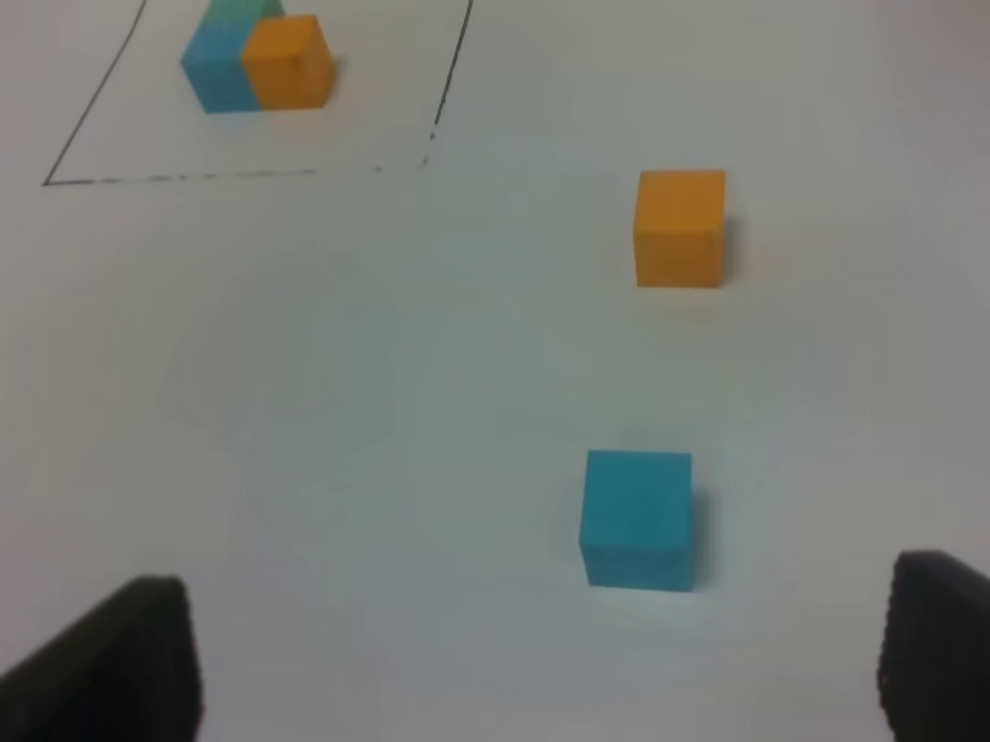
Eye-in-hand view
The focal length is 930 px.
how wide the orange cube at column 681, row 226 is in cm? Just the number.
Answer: 4
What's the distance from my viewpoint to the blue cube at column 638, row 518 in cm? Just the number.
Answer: 35
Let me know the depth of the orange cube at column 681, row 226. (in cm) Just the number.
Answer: 43
